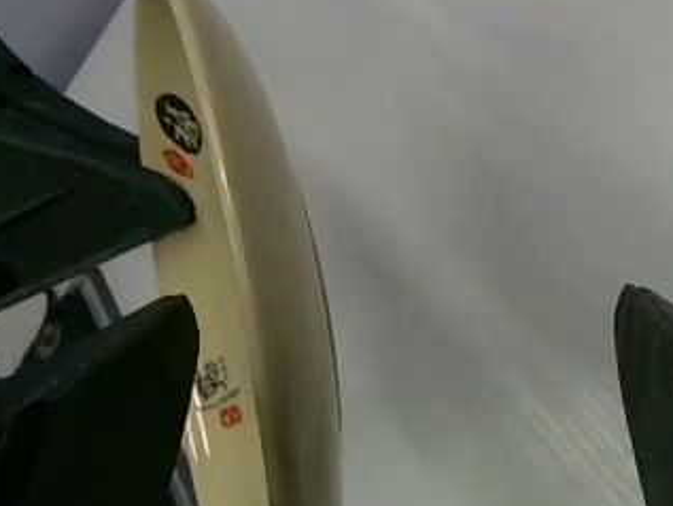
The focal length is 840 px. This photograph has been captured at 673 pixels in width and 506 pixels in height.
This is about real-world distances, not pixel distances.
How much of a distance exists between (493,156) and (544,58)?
51mm

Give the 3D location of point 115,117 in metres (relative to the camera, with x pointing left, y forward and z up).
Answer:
(0.158, 0.621, 0.098)

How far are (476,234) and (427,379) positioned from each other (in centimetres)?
7.0

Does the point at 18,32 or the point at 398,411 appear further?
the point at 18,32

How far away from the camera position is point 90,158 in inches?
9.58

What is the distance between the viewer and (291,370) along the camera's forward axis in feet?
0.443

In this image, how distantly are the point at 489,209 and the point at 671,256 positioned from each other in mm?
92

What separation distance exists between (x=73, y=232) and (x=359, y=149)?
21.8cm

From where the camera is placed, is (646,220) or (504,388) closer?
(646,220)

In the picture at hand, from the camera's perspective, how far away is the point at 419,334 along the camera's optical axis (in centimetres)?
39.6

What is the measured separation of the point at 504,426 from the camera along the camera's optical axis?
35.6 cm

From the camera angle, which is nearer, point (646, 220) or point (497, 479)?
point (646, 220)

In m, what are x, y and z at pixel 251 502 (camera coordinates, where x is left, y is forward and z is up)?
(0.021, 0.223, -0.064)

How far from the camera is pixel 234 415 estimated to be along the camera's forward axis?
0.768ft

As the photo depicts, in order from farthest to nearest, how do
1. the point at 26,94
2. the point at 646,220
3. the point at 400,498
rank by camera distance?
the point at 400,498
the point at 646,220
the point at 26,94

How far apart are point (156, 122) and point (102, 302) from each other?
0.374m

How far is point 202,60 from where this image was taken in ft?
0.473

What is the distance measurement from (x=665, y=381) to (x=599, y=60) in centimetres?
27.4

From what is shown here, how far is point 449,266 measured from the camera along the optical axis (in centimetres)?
39.2

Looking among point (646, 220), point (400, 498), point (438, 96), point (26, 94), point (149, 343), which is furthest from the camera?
point (438, 96)

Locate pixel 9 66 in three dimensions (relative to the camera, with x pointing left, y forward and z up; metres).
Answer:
(0.101, 0.271, 0.058)

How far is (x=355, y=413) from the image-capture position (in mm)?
414

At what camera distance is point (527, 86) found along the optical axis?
0.380m
